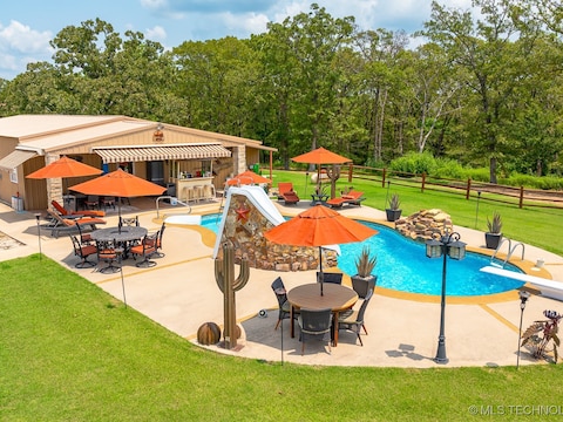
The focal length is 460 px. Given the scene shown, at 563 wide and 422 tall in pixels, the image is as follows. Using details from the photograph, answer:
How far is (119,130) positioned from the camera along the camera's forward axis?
2268 centimetres

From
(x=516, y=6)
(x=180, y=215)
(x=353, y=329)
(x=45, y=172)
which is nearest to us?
(x=353, y=329)

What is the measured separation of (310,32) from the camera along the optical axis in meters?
41.1

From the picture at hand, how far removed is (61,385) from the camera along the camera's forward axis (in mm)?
7411

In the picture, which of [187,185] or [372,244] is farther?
[187,185]

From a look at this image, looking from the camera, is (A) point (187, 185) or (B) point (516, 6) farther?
(B) point (516, 6)

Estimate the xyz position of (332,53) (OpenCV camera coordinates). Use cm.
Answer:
(462, -1433, 4176)

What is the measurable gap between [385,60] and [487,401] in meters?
45.4

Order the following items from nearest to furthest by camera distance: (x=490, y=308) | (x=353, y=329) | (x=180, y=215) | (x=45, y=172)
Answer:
1. (x=353, y=329)
2. (x=490, y=308)
3. (x=45, y=172)
4. (x=180, y=215)

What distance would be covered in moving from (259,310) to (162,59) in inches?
1655

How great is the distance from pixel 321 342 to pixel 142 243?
7277 millimetres

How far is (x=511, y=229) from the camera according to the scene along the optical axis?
19456 millimetres

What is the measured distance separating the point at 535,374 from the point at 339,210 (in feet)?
50.7

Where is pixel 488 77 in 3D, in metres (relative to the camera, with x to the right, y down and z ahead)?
(15.59, -10.03, 34.90)

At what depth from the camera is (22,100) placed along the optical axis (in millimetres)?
42843

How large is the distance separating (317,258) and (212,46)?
4601 cm

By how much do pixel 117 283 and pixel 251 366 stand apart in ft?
18.8

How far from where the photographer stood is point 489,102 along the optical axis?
3559 cm

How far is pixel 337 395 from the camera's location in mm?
7270

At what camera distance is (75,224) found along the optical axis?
1680 centimetres

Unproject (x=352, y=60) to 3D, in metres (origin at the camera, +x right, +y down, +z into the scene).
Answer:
(7.24, -15.43, 47.10)

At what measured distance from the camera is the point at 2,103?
54.5 metres
